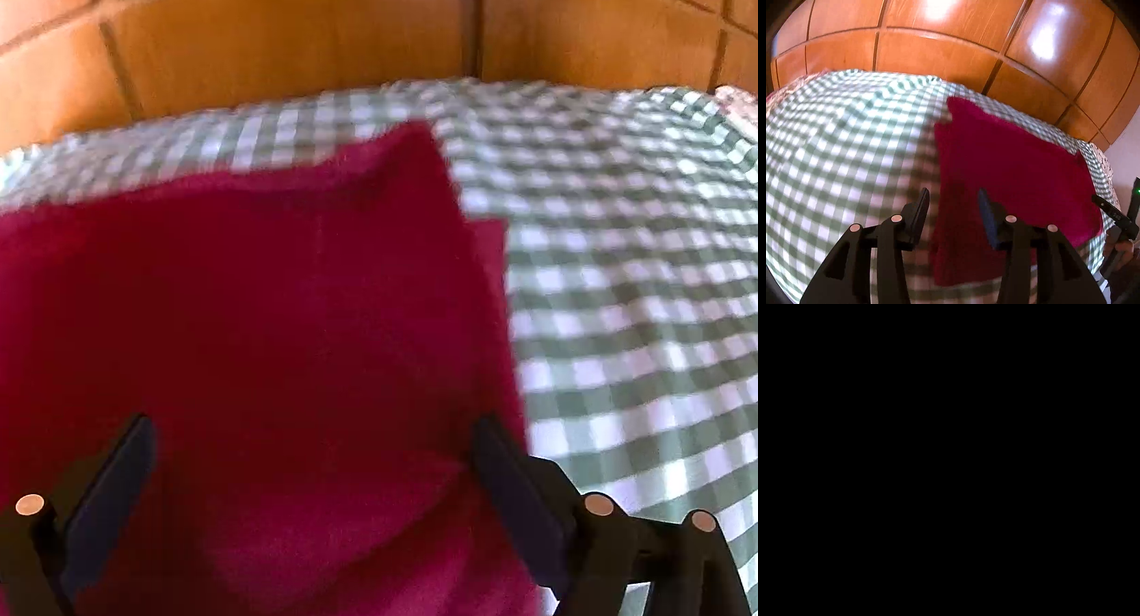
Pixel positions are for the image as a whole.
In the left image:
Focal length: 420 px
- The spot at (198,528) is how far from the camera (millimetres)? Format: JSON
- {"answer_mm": 105}
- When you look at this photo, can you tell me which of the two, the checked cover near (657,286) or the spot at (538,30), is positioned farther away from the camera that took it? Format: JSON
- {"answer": "spot at (538,30)"}
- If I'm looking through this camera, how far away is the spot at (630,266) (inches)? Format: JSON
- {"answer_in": 8.3}
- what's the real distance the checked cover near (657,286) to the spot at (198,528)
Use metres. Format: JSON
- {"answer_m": 0.244}
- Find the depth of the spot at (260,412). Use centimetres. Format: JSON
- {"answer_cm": 13.2}
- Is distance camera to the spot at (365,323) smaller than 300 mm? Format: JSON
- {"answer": true}
